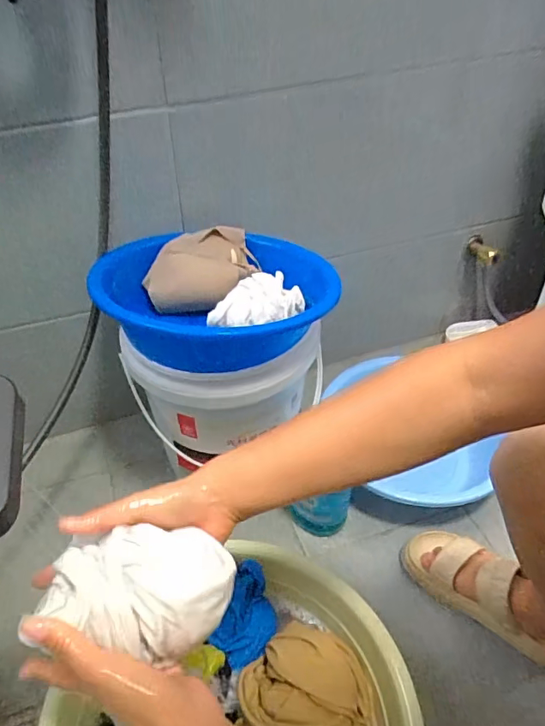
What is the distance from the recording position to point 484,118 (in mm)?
912

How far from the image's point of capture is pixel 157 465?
93.8 cm

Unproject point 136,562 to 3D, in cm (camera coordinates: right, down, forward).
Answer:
(-9.4, 13.9, 32.0)

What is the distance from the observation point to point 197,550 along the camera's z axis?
1.133ft

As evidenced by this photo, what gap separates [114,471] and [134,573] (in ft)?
2.067

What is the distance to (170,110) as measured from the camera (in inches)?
26.95

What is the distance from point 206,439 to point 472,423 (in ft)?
1.492

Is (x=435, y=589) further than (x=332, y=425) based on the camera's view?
Yes

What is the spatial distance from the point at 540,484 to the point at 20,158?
71.3 centimetres

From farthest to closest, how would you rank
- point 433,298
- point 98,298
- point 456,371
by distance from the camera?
point 433,298
point 98,298
point 456,371

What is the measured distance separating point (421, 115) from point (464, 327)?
0.479 m

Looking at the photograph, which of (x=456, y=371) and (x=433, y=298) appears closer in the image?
(x=456, y=371)

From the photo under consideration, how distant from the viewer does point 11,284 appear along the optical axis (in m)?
0.759

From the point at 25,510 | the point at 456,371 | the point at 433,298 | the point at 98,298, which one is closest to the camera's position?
the point at 456,371

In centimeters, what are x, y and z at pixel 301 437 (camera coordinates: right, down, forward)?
(2.1, 5.9, 37.4)

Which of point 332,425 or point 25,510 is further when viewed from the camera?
point 25,510

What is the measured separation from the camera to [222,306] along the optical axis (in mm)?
698

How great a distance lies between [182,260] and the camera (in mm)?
748

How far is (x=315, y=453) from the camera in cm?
36.6

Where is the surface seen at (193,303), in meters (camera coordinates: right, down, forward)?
(-0.128, -0.091, 0.768)

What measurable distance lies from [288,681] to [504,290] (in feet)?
3.058

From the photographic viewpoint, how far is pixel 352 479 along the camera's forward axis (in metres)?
0.368

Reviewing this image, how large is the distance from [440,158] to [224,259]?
461 millimetres
